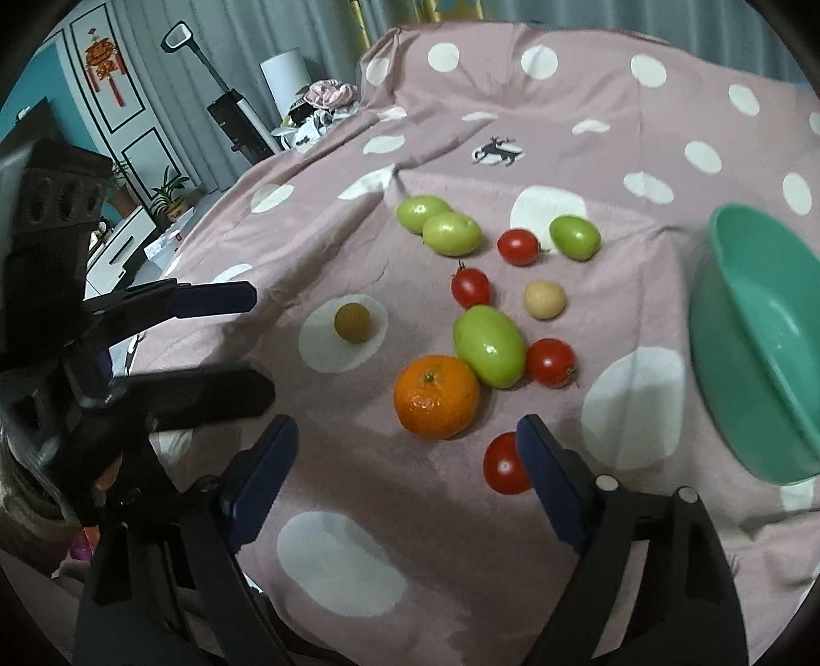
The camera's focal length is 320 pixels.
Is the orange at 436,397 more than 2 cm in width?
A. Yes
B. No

A

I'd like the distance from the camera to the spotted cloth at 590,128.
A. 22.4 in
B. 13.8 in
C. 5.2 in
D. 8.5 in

B

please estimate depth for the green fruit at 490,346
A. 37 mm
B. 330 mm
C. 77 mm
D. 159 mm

D

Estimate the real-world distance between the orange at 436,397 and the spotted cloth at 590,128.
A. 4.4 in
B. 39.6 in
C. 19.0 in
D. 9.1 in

C

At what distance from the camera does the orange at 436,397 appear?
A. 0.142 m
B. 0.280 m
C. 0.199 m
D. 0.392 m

A

